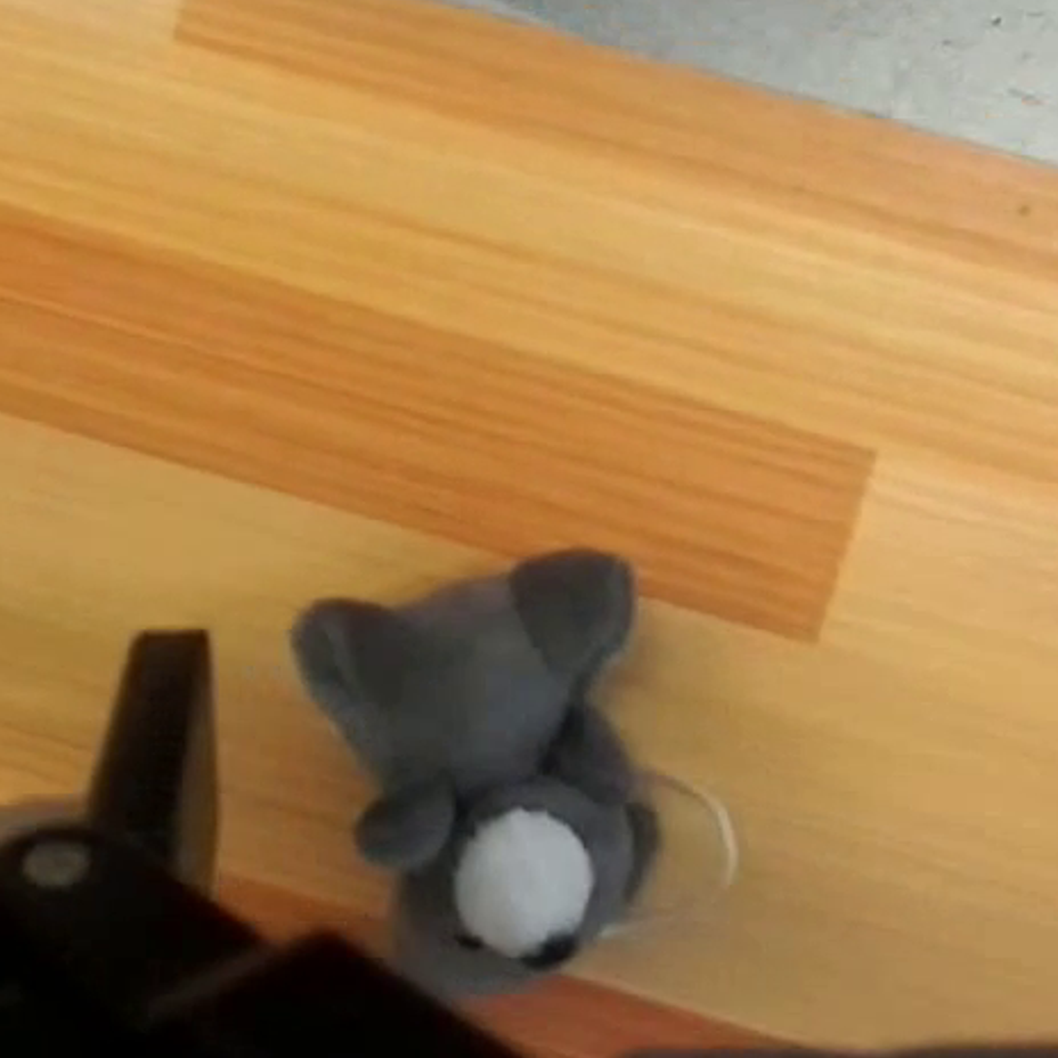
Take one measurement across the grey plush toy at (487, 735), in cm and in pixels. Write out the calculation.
True span: about 5.8 cm
Opposite edges: (456, 582), (537, 977)
Apparent span = sqrt((537 - 456)^2 + (977 - 582)^2) = 403 px
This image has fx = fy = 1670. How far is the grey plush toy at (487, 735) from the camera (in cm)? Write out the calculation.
Depth = focal length * true span / apparent span = 1670 * 5.8 / 403 = 24.0 cm
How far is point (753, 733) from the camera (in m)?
0.249
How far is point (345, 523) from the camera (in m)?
0.251
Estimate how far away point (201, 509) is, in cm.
25.3
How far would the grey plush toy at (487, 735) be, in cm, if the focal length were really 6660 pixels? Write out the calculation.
Depth = focal length * true span / apparent span = 6660 * 5.8 / 403 = 95.9 cm
